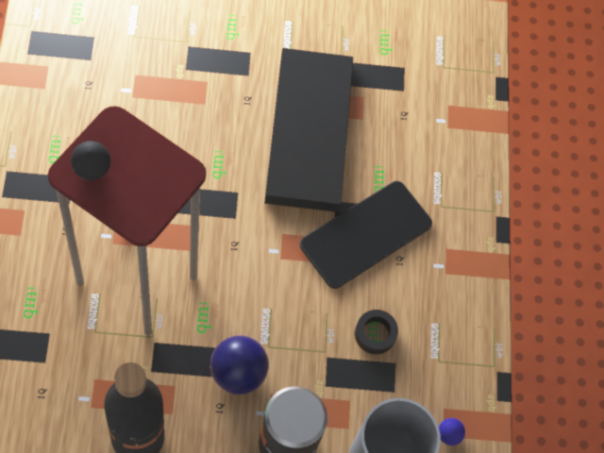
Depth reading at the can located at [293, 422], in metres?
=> 1.29
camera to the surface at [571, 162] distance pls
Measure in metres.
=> 2.46
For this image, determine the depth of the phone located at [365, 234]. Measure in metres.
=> 1.51
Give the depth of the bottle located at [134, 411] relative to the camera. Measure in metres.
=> 1.23
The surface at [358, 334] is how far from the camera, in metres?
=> 1.44
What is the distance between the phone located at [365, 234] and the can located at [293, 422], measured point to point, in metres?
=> 0.31
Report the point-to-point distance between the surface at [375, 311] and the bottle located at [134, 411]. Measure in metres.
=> 0.35
